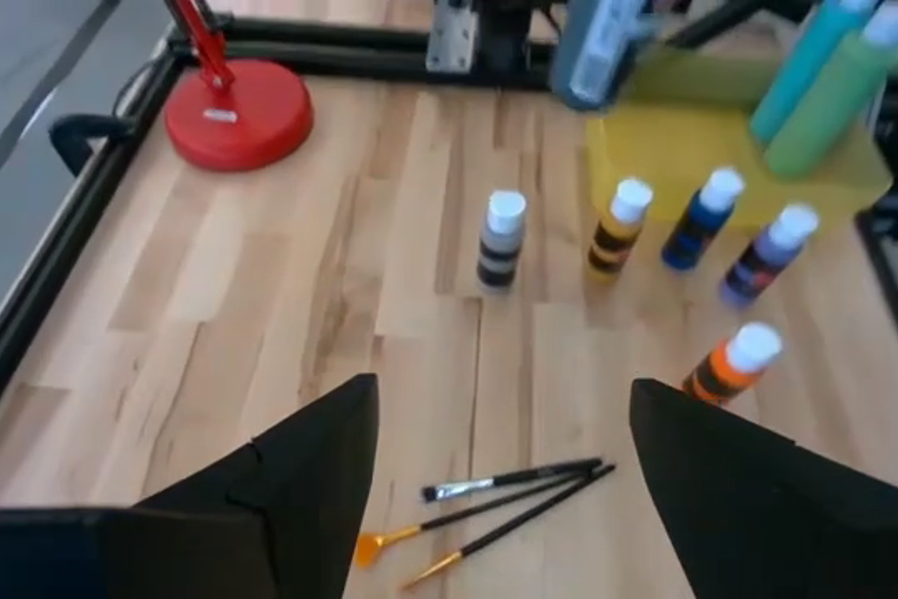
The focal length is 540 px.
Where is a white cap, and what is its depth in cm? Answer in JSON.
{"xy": [754, 348], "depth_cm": 34.0}
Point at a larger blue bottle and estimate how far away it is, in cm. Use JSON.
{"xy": [815, 50], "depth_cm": 49.5}
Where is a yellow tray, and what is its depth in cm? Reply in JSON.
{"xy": [672, 133], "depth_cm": 58.3}
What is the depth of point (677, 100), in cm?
59.8
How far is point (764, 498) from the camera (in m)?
0.067
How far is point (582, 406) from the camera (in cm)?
41.9
